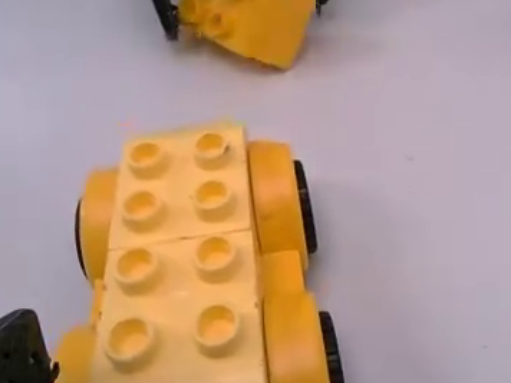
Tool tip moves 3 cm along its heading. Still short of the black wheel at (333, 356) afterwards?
nope
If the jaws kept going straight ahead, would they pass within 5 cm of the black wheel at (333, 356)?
yep
